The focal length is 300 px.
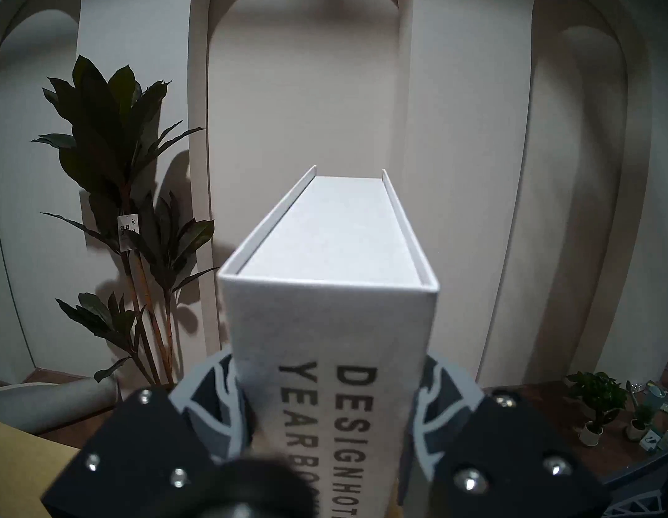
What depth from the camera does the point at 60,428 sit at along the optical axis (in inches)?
46.22

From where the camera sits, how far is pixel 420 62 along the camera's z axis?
3.323ft

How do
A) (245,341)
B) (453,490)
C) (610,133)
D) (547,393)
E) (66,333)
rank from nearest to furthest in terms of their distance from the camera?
(453,490)
(245,341)
(610,133)
(66,333)
(547,393)

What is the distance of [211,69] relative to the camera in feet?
3.762

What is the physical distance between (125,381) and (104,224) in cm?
88.1

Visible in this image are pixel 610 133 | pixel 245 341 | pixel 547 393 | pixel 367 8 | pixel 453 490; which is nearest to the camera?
pixel 453 490

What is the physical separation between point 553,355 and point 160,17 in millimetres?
2548

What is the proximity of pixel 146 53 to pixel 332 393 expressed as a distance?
1349 millimetres

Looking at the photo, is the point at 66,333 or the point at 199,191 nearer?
the point at 199,191

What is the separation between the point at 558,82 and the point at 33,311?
3010 mm

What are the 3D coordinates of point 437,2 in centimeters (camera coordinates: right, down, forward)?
(37.6, -92.6, 94.6)

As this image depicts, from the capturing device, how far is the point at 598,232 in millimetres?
1444

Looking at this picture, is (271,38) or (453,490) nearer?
(453,490)

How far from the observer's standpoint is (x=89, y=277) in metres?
1.191

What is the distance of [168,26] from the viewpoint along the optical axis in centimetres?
91.8

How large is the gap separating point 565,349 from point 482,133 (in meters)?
1.445

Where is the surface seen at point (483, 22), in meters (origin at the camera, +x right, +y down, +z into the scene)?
(0.559, -0.882, 0.970)

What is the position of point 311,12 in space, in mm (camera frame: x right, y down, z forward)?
(-91, -996, 1097)

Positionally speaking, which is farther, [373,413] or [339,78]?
[339,78]

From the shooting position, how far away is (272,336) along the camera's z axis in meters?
0.073

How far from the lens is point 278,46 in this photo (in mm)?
1134

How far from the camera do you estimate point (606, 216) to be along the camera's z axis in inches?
55.84

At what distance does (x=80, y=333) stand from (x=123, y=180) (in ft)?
3.641
